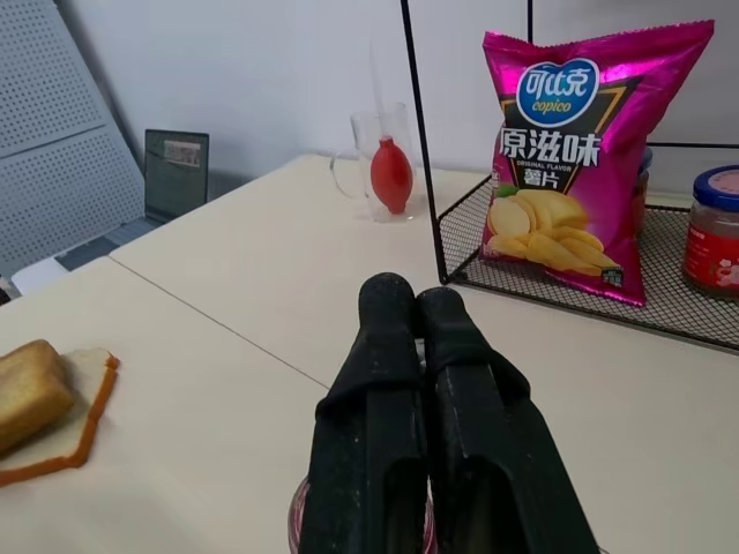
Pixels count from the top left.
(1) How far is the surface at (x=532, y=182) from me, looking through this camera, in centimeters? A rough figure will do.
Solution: 33 cm
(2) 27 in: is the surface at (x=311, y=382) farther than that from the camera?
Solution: No
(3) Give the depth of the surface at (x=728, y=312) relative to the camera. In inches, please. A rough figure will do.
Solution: 12 in
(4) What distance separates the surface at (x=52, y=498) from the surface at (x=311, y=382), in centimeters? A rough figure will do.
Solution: 19 cm
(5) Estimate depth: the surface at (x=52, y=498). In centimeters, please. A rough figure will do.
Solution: 30 cm
